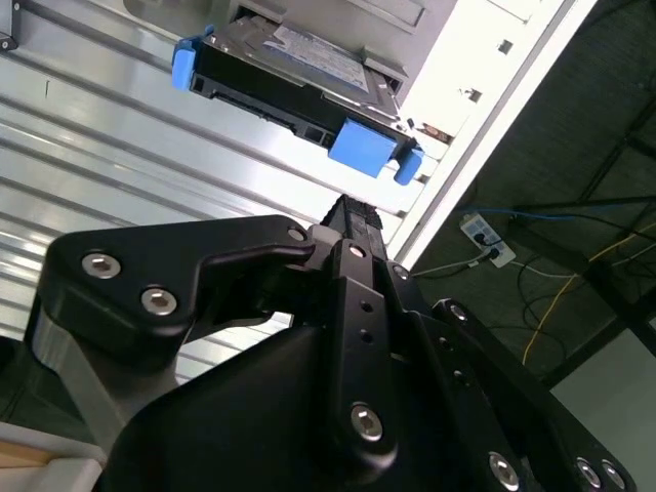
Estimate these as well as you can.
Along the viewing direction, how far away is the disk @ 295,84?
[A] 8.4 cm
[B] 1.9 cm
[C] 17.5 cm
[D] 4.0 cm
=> [C]
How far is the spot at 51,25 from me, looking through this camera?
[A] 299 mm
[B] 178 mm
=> [A]
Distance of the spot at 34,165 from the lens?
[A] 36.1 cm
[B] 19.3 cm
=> [A]
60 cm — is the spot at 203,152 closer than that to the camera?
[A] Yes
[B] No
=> [A]
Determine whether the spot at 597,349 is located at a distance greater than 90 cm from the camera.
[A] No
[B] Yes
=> [B]
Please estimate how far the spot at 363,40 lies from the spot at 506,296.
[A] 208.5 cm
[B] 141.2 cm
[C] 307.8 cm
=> [B]
